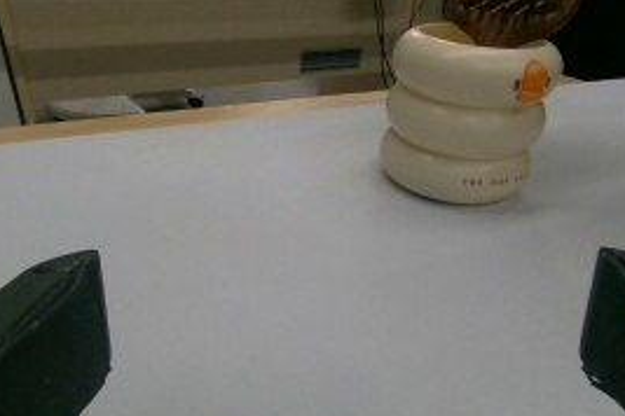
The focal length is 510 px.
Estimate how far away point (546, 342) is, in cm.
22.6
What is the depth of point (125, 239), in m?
0.282
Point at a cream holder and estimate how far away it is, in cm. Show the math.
Pixel: (469, 92)
Edge pixels: (387, 102), (542, 129)
Size in pixels = sqrt((542 - 387)**2 + (129 - 102)**2) = 157 px
Actual size ~ 9.5 cm
Depth = focal length * actual size / size in pixels = 510 * 9.5 / 157 = 30.9 cm
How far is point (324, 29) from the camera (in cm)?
154.0
